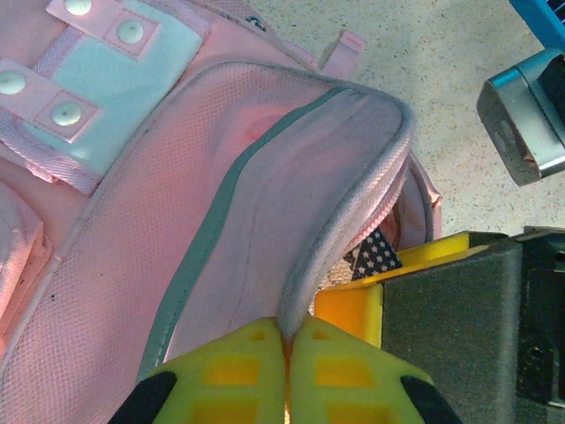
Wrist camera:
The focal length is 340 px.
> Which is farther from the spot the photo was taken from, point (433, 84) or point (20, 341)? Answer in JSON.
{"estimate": "point (433, 84)"}
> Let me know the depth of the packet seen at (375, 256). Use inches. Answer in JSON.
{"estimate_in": 6.5}
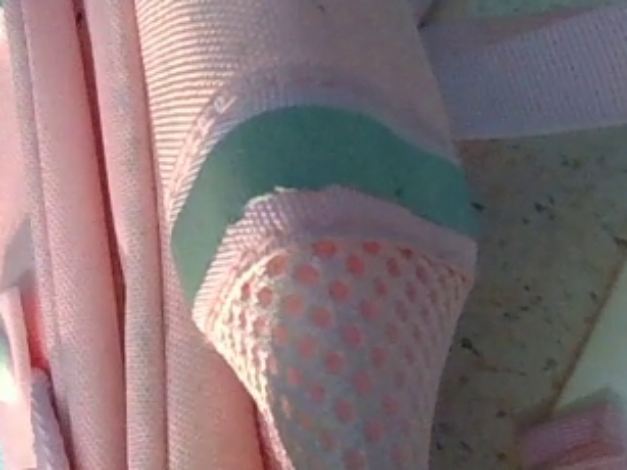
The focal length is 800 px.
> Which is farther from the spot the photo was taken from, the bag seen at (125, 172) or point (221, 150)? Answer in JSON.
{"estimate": "bag seen at (125, 172)"}
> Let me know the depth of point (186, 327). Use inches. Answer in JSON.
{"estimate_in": 4.8}
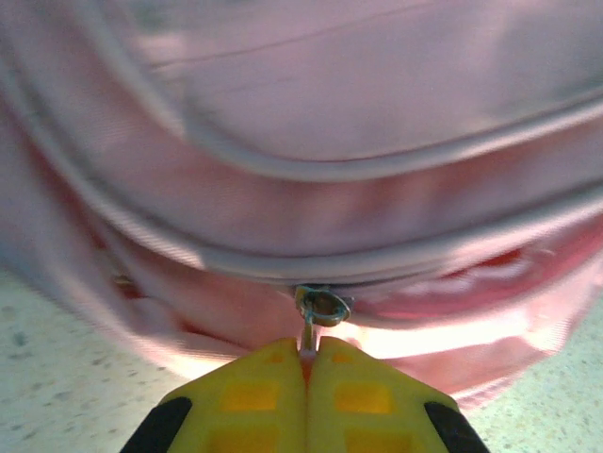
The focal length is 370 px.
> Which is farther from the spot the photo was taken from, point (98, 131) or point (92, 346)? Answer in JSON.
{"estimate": "point (92, 346)"}
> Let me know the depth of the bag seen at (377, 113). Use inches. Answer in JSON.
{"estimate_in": 3.8}
